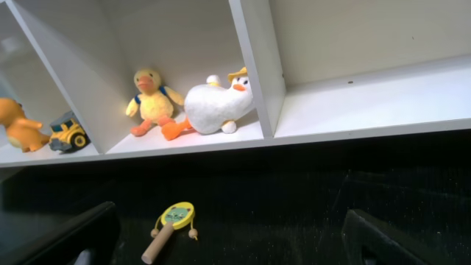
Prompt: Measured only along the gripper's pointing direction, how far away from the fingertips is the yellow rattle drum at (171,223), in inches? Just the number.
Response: 6.3

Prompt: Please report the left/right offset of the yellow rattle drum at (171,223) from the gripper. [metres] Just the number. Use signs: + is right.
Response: -0.091

